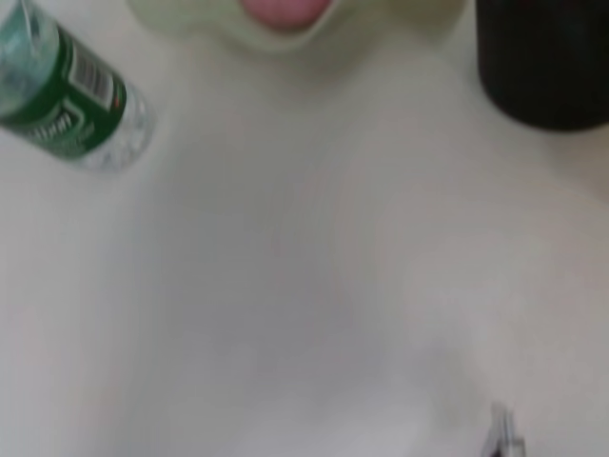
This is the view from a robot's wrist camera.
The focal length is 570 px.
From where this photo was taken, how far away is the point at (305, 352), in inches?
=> ~10.6 inches
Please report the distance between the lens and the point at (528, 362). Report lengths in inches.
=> ~9.5 inches
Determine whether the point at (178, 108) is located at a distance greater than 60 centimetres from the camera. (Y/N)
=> N
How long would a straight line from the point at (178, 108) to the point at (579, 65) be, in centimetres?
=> ~20.8 centimetres
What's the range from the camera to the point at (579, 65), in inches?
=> ~8.4 inches
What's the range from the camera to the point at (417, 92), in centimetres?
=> ~29.0 centimetres
